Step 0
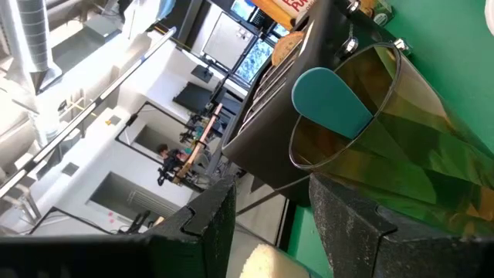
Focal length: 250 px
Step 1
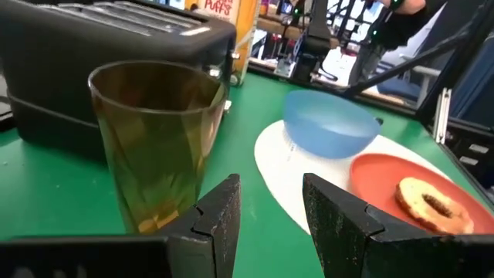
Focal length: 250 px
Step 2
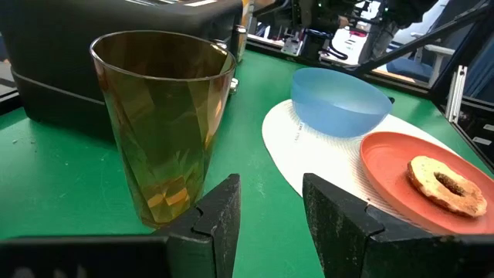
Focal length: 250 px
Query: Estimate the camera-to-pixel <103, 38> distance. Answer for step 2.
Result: 0.16 m
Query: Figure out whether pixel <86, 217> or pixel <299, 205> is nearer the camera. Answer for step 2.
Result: pixel <86, 217>
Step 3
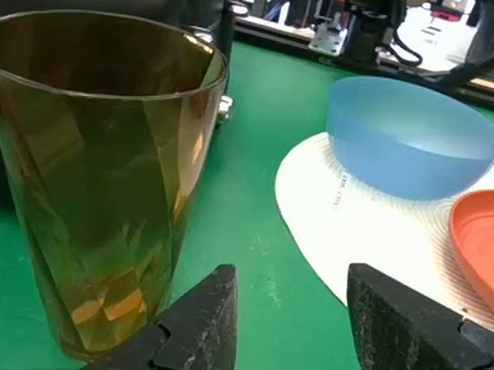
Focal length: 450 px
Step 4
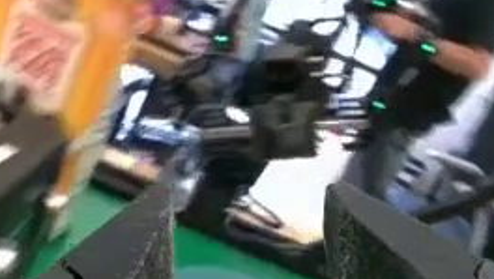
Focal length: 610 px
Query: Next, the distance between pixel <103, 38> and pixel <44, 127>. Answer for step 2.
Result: 0.22 m
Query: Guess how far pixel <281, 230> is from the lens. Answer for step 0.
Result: 0.40 m
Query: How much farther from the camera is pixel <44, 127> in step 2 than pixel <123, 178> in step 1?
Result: 0.13 m
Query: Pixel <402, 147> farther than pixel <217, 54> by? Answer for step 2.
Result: 0.23 m
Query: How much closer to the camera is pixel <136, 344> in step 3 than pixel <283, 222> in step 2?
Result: 0.20 m
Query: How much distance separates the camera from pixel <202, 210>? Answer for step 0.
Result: 0.07 m
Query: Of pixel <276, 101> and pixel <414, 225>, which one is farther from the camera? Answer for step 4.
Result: pixel <276, 101>
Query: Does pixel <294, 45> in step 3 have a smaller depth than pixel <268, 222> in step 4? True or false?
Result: true
